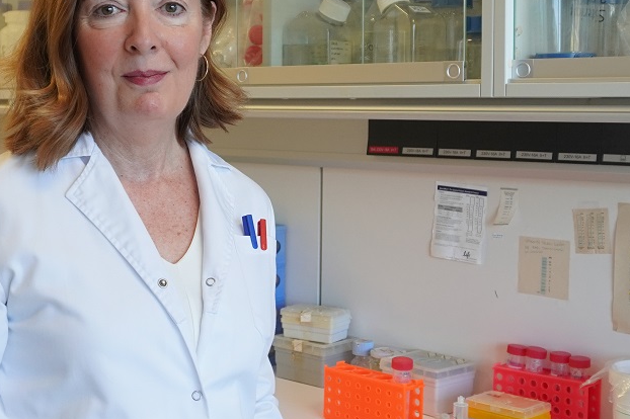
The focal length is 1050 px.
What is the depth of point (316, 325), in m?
2.075
